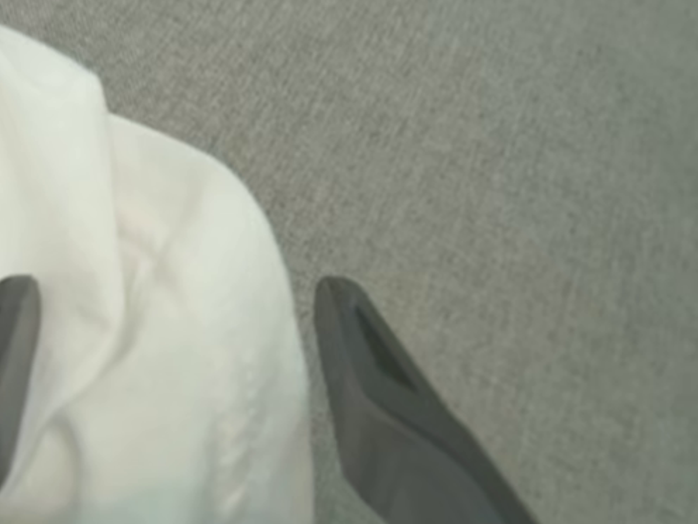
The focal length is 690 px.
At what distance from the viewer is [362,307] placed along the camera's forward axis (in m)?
0.10

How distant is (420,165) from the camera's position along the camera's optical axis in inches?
6.06

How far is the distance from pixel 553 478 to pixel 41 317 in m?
0.10

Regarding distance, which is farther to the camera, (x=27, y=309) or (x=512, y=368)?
(x=512, y=368)

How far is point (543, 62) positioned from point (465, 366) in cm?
8.8

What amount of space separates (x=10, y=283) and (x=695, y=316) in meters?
0.15

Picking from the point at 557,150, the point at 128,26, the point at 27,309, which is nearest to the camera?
the point at 27,309

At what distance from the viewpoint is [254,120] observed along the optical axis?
0.14 m

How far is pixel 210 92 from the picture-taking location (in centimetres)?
13.9

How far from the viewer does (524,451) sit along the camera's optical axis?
0.14 meters

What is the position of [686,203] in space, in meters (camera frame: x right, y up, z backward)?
(0.079, 0.014, -0.191)

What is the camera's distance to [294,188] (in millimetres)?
137

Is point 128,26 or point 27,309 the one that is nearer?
point 27,309

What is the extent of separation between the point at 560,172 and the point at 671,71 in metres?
0.06

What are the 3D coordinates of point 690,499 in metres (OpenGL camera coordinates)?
(0.066, -0.047, -0.156)

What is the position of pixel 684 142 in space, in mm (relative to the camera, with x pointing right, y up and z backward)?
(83, 30, -201)

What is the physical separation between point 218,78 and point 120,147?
4.3 centimetres

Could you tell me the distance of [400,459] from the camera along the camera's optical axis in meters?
0.08

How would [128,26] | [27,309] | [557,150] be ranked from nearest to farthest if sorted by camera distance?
[27,309] < [128,26] < [557,150]

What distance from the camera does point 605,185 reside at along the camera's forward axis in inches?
7.01

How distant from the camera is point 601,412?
0.495 ft
